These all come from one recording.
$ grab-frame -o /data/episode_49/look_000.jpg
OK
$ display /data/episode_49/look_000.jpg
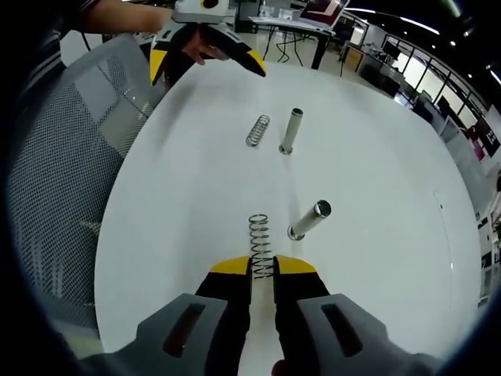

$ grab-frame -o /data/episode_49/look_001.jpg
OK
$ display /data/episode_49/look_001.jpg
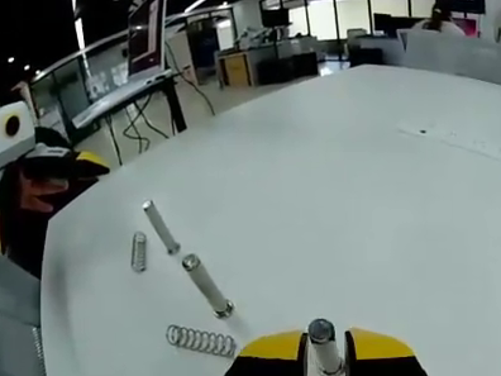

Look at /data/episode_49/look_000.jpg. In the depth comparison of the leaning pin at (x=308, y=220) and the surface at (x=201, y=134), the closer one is the leaning pin at (x=308, y=220).
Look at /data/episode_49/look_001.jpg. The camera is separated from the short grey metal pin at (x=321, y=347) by 0.106 m.
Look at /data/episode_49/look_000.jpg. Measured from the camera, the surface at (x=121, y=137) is 0.187 m away.
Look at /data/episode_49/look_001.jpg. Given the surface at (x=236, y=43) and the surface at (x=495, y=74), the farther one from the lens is the surface at (x=236, y=43).
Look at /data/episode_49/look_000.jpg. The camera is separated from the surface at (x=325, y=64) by 2.826 m.
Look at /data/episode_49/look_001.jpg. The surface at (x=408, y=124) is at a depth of 0.387 m.
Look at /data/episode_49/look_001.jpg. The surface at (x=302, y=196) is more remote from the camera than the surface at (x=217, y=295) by 0.113 m.
